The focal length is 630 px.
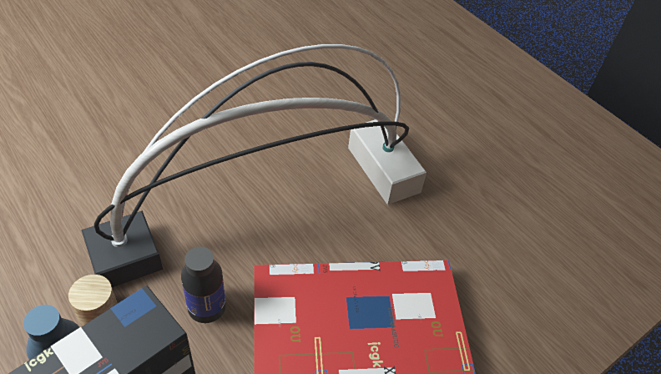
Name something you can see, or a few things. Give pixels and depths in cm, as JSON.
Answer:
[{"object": "bottle", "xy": [203, 285], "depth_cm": 67.1}, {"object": "cylinder", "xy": [91, 297], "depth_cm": 69.2}]

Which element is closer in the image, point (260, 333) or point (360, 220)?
point (260, 333)

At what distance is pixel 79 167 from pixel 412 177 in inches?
17.85

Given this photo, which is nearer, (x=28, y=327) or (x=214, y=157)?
(x=28, y=327)

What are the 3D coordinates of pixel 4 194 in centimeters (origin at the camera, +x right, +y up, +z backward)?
(-42.6, -1.0, -82.4)

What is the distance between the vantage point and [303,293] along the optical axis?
2.403 ft

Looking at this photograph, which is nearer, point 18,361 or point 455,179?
point 18,361

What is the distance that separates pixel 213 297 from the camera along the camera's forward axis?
0.691 metres

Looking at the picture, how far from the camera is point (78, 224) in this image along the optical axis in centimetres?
80.2

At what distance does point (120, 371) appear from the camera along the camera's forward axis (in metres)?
0.465

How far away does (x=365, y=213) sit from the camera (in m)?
0.847

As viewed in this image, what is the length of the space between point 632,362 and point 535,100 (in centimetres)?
79.8

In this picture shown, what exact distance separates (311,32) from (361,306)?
0.553 meters

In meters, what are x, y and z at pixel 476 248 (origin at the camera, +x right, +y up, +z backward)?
(0.190, -0.080, -0.823)

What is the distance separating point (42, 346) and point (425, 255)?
456mm

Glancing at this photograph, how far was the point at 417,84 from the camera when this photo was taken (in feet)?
3.362

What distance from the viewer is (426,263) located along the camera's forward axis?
0.772 meters

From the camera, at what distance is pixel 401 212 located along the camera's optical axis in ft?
2.797
